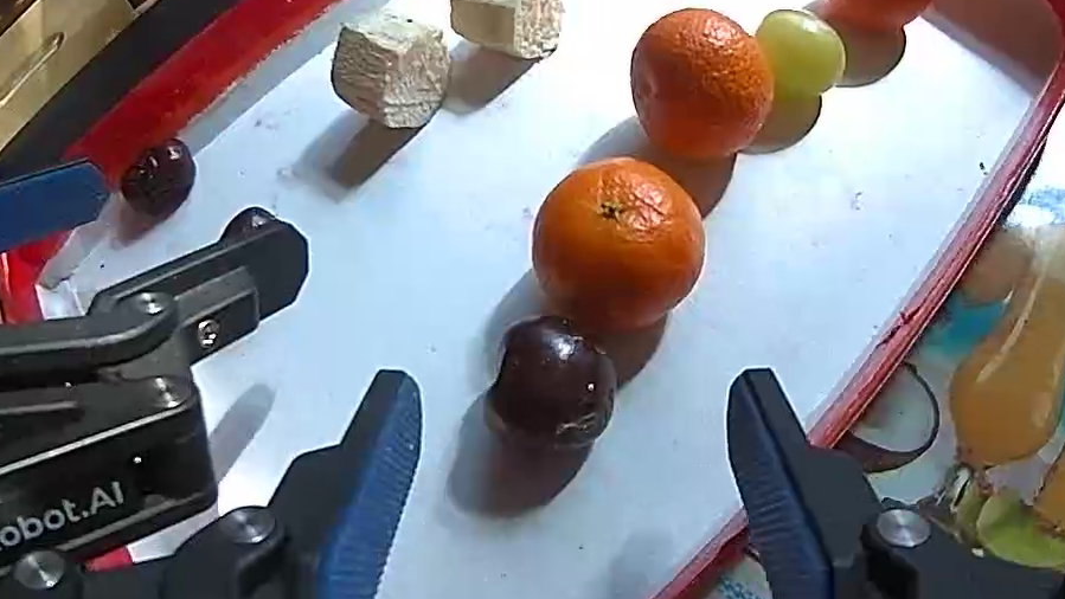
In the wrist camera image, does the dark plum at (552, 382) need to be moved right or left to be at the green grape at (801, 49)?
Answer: right
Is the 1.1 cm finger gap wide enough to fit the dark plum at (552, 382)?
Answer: no
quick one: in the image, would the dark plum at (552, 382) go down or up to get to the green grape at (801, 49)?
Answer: up
